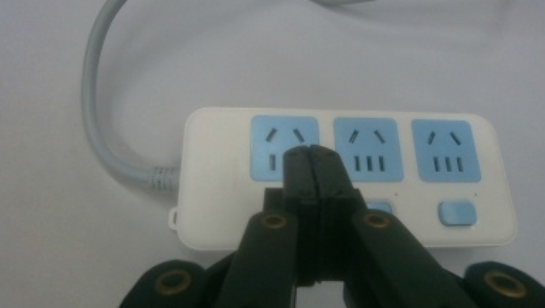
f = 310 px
Question: For this image, determine the depth of the spot at (148, 3). Measure in cm. Roughly is fine.
Answer: 21cm

Question: Could you tell me how far apart the spot at (148, 3) and the spot at (92, 237) really are? Measure in cm. Roughly is fine.
Answer: 15cm

Question: Which sits in front relative to the camera, the spot at (351, 230) or the spot at (179, 118)?
Answer: the spot at (351, 230)

